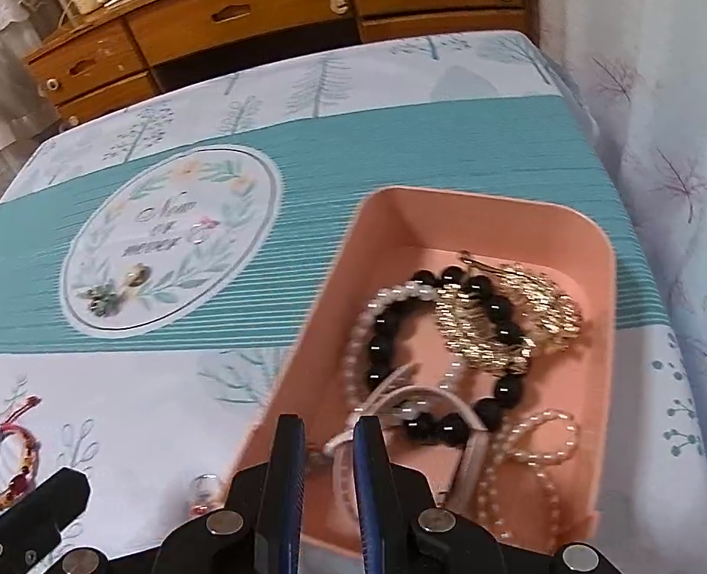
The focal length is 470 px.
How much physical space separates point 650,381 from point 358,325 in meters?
0.151

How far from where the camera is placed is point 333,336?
0.219 metres

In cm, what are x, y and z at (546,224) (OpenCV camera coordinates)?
(9.9, -3.3, 22.5)

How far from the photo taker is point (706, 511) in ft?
0.486

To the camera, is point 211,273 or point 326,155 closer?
point 211,273

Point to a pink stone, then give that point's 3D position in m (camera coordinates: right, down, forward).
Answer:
[202,492], at (-0.074, 0.102, 0.208)

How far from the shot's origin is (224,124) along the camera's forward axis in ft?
1.410

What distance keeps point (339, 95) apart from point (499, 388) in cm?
32.1

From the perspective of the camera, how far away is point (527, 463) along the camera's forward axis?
0.603 feet

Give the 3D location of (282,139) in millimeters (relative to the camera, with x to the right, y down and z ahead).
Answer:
(-60, -127, 385)

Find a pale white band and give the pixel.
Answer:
(343, 465)

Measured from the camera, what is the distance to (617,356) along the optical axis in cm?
20.8

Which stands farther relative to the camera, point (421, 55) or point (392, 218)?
point (421, 55)

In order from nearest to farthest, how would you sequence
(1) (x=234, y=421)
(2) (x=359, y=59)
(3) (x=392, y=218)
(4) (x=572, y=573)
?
(4) (x=572, y=573), (1) (x=234, y=421), (3) (x=392, y=218), (2) (x=359, y=59)

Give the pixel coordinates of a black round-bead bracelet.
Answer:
(382, 343)

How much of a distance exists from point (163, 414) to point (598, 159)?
0.333m

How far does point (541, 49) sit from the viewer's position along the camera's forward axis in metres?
0.730

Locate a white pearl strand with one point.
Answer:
(542,443)

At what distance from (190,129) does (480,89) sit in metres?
0.285

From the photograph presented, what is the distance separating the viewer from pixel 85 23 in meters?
0.859

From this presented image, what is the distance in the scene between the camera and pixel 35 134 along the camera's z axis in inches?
41.38
